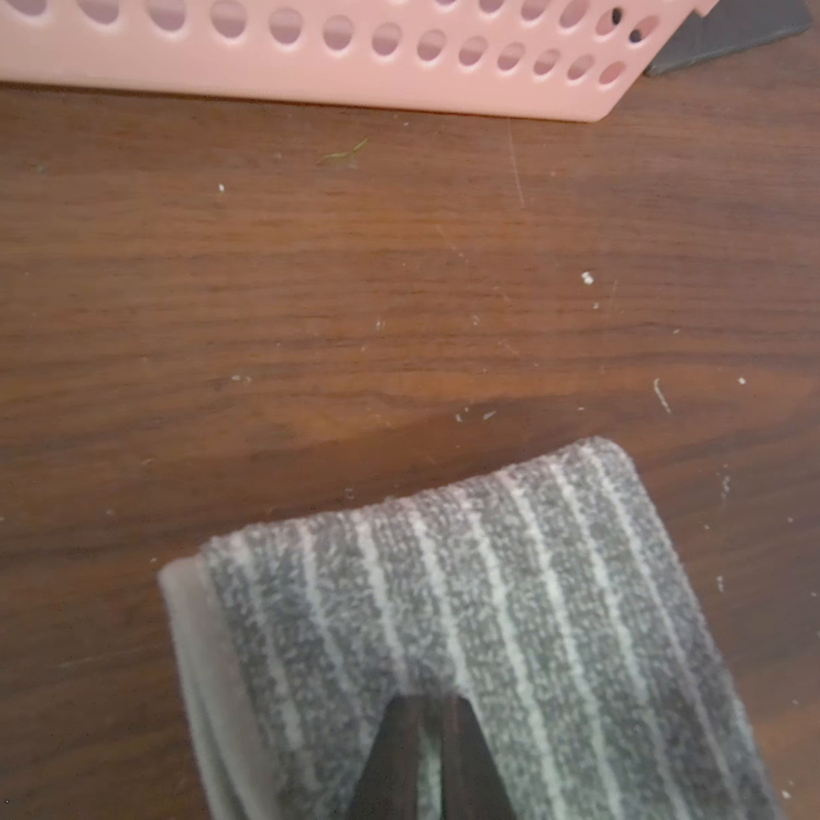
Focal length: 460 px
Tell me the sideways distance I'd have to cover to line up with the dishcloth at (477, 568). Just about 0.5 in to the right.
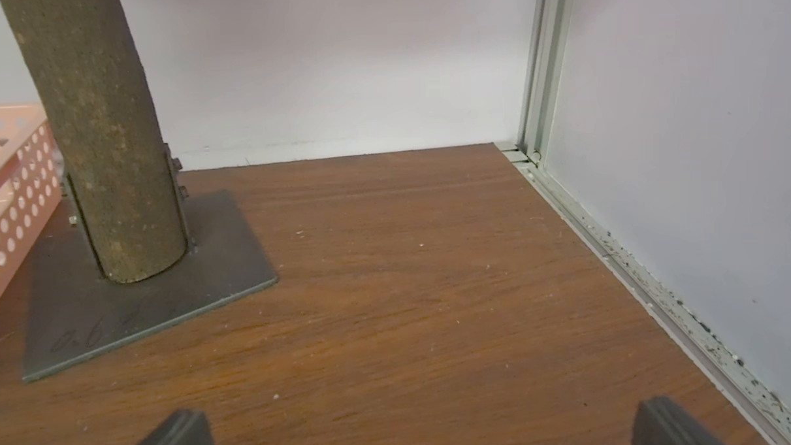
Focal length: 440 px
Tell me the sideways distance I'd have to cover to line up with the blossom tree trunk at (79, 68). Just about 7.1 in to the left.
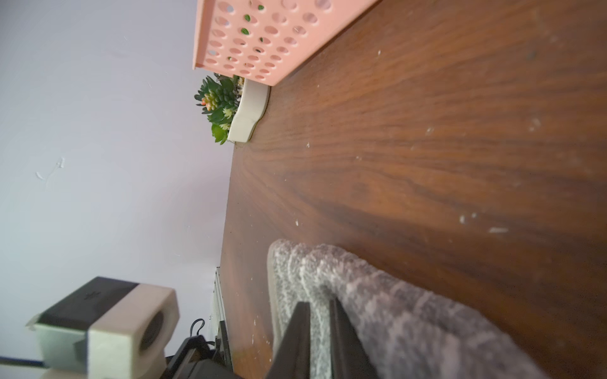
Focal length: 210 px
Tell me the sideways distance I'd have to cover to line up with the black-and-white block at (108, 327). Just about 3.7 in to the left.
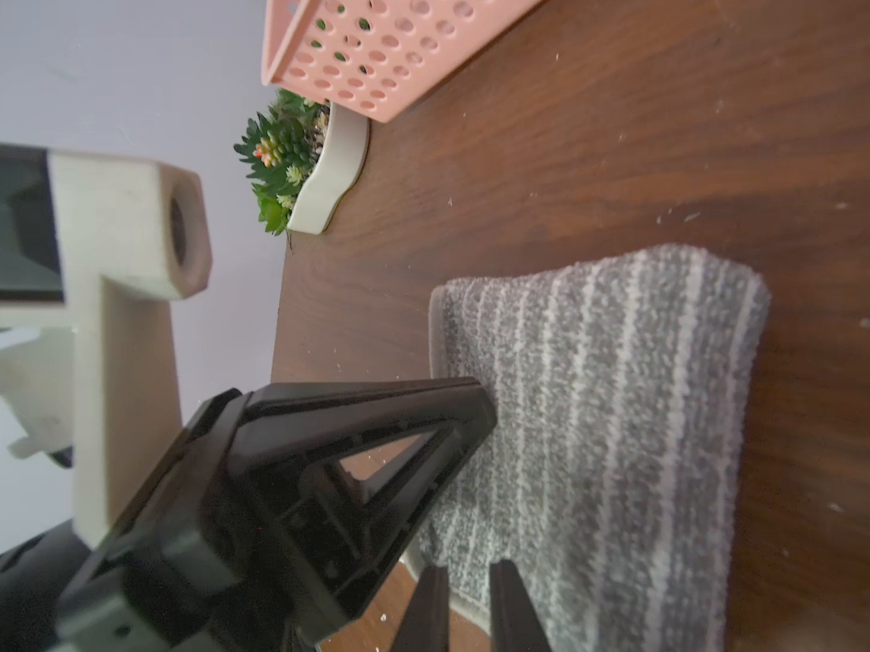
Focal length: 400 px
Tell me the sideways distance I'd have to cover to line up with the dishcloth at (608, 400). Just about 1.6 in to the right.
